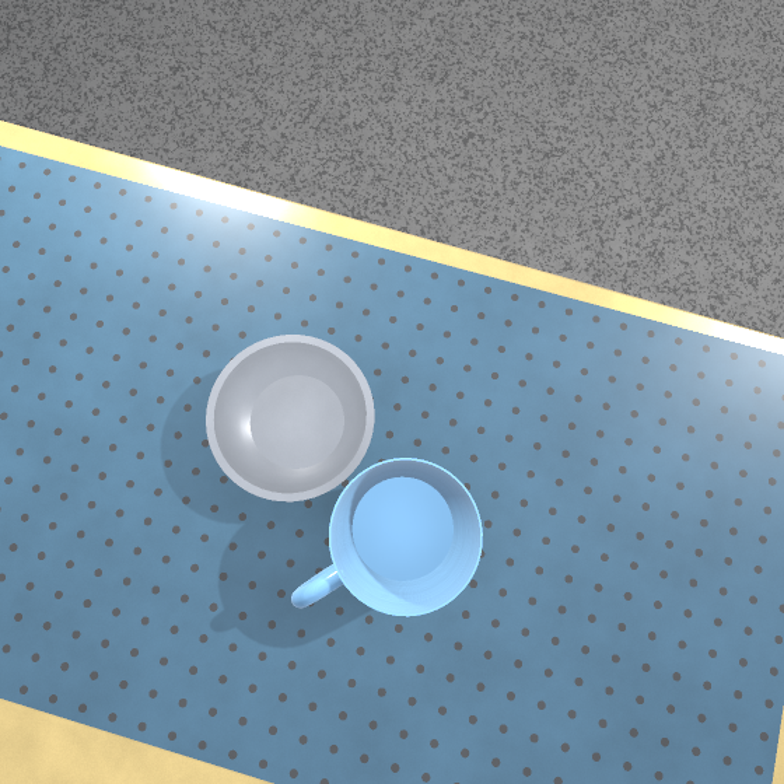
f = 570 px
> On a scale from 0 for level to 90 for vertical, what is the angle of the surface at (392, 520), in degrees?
0°.
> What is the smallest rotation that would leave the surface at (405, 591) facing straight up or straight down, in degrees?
81°.
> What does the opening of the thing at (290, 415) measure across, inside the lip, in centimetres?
9 centimetres.
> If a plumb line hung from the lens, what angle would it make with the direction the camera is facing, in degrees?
10°.
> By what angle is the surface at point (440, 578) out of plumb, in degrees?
9°.
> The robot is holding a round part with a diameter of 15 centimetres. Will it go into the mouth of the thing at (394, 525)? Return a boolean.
False
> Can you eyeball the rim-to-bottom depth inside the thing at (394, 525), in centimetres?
6 centimetres.
